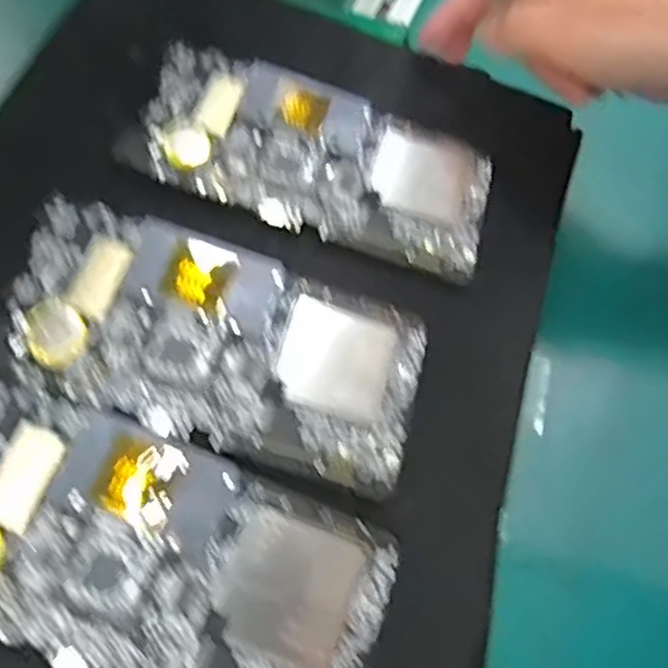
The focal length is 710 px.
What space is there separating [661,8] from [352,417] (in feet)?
0.64

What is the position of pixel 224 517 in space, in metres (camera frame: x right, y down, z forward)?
(-0.038, 0.062, 0.244)

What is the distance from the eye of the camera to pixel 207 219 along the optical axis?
0.29 metres

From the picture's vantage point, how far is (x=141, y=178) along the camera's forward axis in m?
0.28

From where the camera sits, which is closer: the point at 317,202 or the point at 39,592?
the point at 39,592

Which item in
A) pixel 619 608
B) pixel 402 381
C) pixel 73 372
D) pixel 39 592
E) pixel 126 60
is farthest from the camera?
pixel 126 60

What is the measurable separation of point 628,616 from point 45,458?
240 mm

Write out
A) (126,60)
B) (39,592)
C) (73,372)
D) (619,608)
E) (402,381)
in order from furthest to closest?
(126,60) → (619,608) → (402,381) → (73,372) → (39,592)

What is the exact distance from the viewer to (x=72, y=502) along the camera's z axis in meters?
0.23

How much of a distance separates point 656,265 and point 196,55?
26.5 centimetres

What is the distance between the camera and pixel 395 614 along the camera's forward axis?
24.8 centimetres

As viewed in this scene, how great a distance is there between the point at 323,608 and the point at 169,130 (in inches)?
7.63

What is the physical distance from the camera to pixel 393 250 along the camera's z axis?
0.30m

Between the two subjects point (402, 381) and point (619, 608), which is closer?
point (402, 381)

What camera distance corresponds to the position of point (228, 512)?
24.4 cm

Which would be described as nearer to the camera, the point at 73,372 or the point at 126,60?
the point at 73,372

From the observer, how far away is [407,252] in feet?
0.97

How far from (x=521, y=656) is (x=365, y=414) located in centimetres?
12.5

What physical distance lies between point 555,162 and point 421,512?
190 mm

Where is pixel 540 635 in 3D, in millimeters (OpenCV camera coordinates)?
(84, 123, 306)

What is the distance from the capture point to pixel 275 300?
273 mm

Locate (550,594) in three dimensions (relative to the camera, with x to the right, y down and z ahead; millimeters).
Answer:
(90, 108, 310)

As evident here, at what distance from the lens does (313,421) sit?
262 mm
